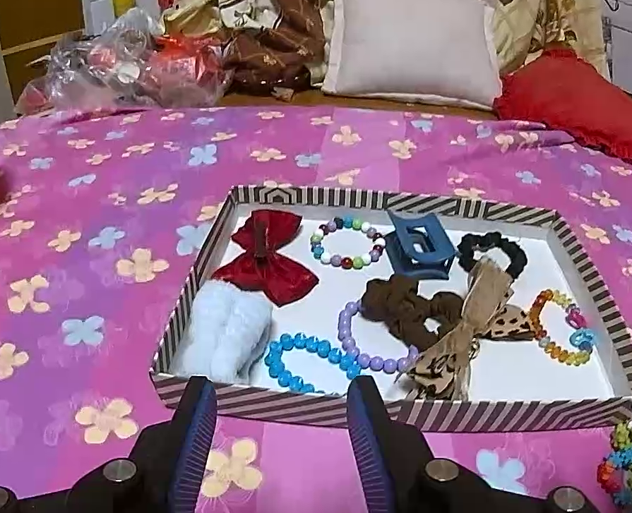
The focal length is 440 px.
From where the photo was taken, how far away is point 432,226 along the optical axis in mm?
374

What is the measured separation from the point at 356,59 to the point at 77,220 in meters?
0.683

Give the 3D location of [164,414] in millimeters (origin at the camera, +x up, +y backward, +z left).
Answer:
(-100, -250, 95)

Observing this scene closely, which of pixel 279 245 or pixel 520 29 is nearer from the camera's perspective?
pixel 279 245

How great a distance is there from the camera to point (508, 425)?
0.771ft

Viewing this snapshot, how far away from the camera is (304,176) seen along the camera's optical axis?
0.503 metres

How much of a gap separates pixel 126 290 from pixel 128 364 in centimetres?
8.2

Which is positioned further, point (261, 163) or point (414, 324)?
point (261, 163)

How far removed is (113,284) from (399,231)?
0.248 metres

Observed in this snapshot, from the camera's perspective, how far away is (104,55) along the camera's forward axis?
805mm

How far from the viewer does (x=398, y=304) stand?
299 mm

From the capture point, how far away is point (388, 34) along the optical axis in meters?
0.864

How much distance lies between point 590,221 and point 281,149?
1.332 feet

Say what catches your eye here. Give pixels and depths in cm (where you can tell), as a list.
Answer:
- white pillow (414,39): 85.6 cm
- red cushion (586,106): 68.9 cm
- red bow (265,255): 35.0 cm
- striped box (395,413)
- leopard bow (460,346): 25.5 cm

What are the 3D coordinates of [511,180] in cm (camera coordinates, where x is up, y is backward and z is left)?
(9.9, -51.6, -25.4)

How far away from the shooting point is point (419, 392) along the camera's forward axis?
0.250 meters

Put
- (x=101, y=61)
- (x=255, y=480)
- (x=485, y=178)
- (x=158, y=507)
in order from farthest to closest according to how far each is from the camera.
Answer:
(x=101, y=61), (x=485, y=178), (x=255, y=480), (x=158, y=507)

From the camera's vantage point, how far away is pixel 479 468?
22.4 centimetres
